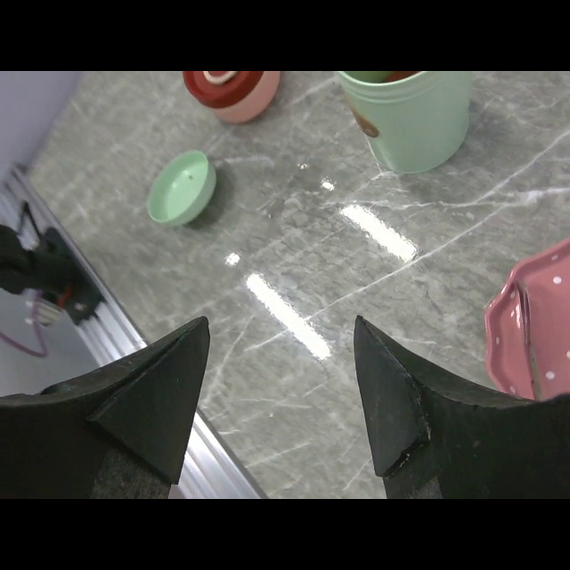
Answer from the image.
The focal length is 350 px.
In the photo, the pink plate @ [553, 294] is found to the right of the gripper.
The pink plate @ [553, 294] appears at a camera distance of 0.311 metres.
